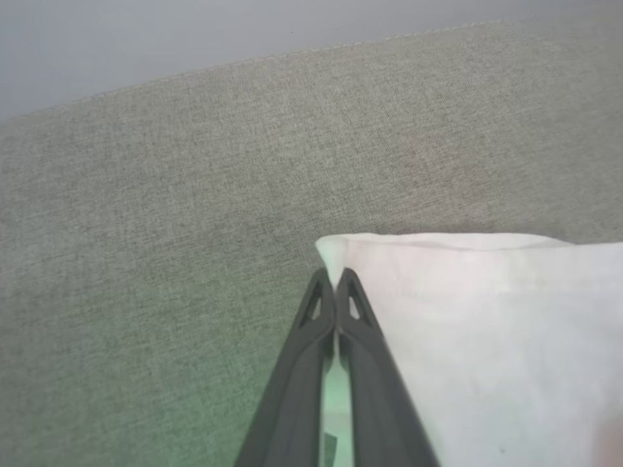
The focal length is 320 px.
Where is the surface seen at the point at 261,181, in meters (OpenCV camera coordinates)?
(-0.020, -0.021, 0.133)

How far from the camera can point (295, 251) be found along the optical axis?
124mm

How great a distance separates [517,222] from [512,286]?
0.033 meters

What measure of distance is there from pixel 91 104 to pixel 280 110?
3.20 inches

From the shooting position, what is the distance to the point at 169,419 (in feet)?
0.349

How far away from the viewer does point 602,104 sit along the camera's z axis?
159 millimetres

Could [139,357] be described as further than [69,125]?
No

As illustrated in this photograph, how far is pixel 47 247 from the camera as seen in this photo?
0.122m

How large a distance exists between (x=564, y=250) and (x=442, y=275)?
5.9 cm

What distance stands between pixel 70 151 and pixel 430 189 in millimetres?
149

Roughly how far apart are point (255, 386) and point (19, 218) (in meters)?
0.109

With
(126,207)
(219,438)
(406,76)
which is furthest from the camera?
(406,76)

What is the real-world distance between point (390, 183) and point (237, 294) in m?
0.077

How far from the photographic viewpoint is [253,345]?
0.374ft

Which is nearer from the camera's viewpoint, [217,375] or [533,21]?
[217,375]

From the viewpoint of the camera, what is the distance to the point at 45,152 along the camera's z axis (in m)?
0.136

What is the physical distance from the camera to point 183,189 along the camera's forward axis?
0.429 ft

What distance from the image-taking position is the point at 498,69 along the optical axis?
0.163m

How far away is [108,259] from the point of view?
12.1cm

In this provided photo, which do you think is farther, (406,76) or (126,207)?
(406,76)

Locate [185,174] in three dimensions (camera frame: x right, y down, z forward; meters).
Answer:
(-0.049, -0.024, 0.133)

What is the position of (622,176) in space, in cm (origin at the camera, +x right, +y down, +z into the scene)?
(15.8, -2.9, 14.4)

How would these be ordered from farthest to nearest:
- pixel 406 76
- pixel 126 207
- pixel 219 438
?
pixel 406 76 > pixel 126 207 > pixel 219 438
